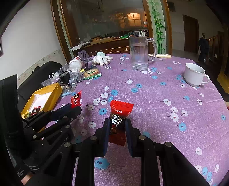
<question>In this photo, does pixel [80, 124] lie less than 100 mm from the point the shot was taken from?</question>
<answer>No.</answer>
<question>In this photo, does the red-and-black brown-sugar candy packet near [119, 121] lie less than 87 mm from the point the shot was taken from?</question>
<answer>No.</answer>
<question>In this photo, does pixel [143, 59] lie less than 200 mm from the point the shot was taken from?</question>
<answer>No.</answer>
<question>In this photo, does pixel [62, 32] lie less than 2000 mm from the point the shot was taken from?</question>
<answer>Yes.</answer>
<question>In this photo, does pixel [159, 58] lie less than 700 mm from the point the shot was taken from?</question>
<answer>Yes.</answer>
<question>In this photo, does pixel [79, 60] lie less than 700 mm from the point the shot was taken from?</question>
<answer>Yes.</answer>
<question>Camera-to-pixel [130, 80] range, in millimetres?</question>
<answer>312 mm.</answer>
